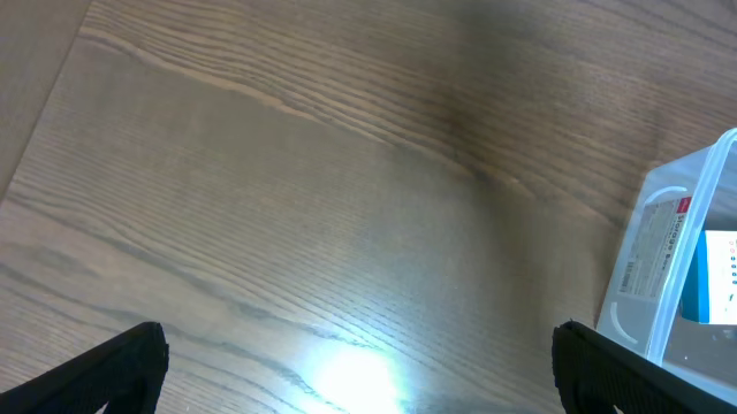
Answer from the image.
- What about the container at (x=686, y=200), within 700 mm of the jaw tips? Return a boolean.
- true
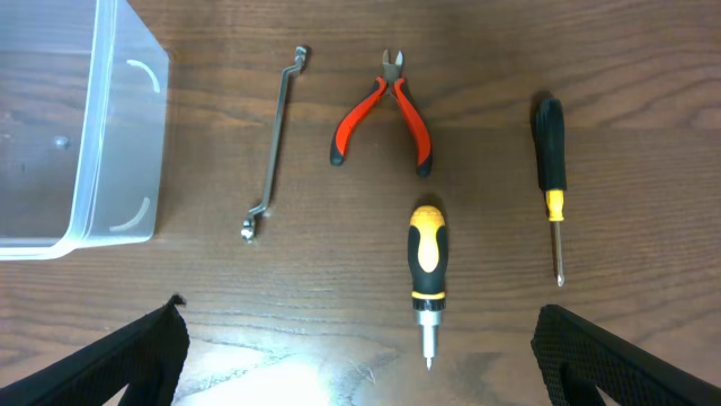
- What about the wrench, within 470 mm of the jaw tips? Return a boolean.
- true
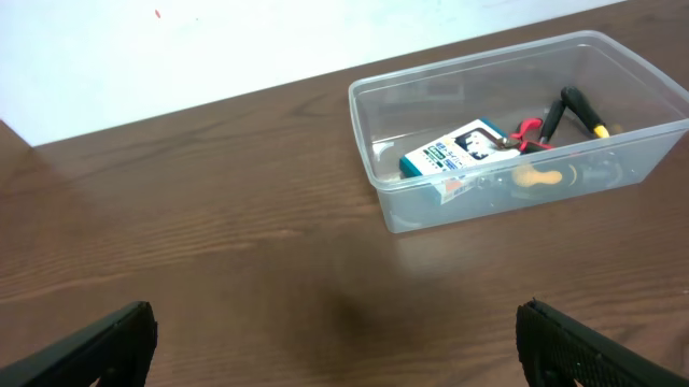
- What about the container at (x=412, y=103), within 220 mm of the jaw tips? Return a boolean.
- false
